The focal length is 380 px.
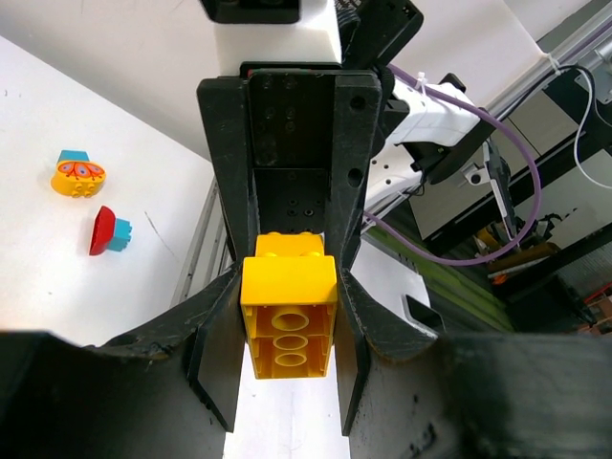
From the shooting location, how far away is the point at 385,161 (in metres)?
0.530

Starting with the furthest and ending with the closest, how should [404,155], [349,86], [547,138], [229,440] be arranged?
[547,138] → [404,155] → [229,440] → [349,86]

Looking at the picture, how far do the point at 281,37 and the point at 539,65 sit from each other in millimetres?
681

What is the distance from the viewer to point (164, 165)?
0.680 m

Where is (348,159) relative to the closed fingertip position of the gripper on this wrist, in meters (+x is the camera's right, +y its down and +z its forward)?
(0.026, -0.052, 0.029)

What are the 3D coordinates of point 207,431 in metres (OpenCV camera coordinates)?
(-0.024, 0.048, 0.090)

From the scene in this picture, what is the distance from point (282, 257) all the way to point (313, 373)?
6.2 cm

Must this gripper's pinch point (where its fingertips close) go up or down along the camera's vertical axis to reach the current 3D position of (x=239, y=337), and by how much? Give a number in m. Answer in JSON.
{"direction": "down", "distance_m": 0.019}

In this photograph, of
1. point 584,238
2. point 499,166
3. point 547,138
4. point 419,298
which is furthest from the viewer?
point 584,238

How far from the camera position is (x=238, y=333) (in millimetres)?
126

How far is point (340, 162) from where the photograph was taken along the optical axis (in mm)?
178

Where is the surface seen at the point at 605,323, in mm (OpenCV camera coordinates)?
(2806, 850, 3477)

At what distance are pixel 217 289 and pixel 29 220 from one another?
0.474 m

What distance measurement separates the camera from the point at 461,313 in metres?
3.166

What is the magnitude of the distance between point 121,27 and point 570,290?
4229mm

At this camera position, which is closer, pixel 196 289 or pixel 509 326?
pixel 196 289

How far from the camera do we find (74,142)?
1.903 ft

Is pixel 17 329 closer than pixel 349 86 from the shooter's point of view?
No

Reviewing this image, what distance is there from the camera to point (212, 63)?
2.246ft

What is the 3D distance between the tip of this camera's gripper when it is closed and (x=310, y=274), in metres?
0.024

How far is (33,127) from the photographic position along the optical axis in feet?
1.797

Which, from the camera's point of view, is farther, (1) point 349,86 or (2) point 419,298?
(2) point 419,298

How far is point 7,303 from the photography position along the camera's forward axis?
15.58 inches

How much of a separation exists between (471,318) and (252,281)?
3520 mm

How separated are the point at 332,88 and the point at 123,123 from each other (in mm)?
621

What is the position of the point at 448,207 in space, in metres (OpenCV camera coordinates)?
(1.367, -0.248, 3.587)

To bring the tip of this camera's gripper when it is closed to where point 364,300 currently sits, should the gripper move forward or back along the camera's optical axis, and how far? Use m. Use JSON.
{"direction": "back", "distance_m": 0.045}
